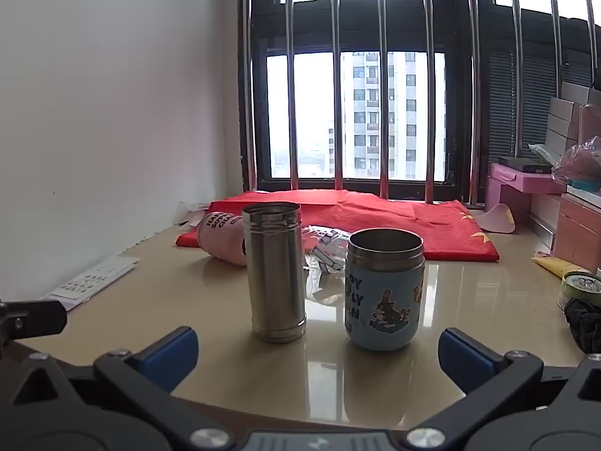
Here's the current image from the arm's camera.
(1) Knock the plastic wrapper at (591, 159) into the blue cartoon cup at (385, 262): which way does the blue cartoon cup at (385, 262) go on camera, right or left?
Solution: left
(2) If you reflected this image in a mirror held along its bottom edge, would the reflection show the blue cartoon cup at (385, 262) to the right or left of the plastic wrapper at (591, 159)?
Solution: left
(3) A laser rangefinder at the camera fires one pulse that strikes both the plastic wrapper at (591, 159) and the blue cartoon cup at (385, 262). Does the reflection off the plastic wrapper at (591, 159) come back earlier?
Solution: no
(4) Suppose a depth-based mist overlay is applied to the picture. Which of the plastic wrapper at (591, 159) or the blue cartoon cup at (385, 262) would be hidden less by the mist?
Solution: the blue cartoon cup
